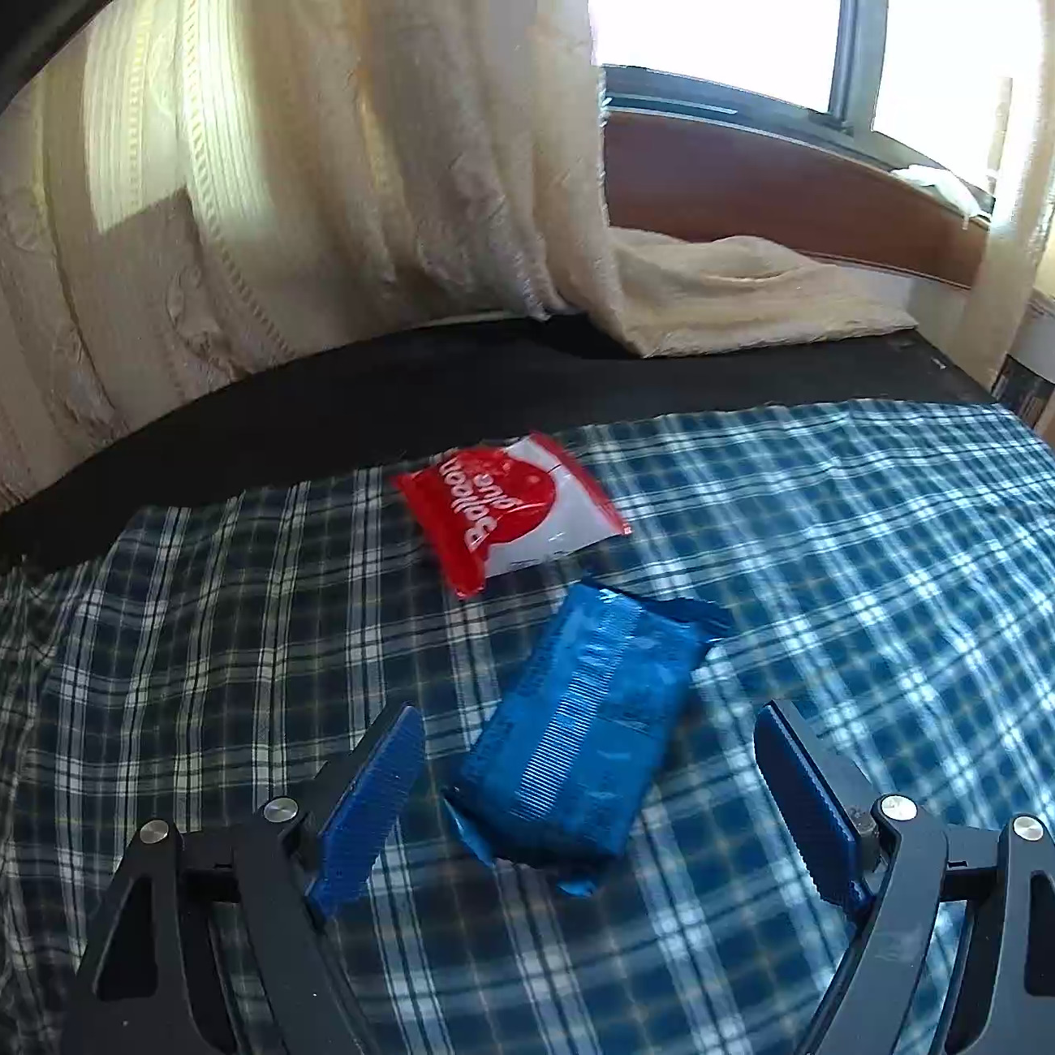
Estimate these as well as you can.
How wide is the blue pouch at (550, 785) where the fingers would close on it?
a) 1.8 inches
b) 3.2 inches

a)

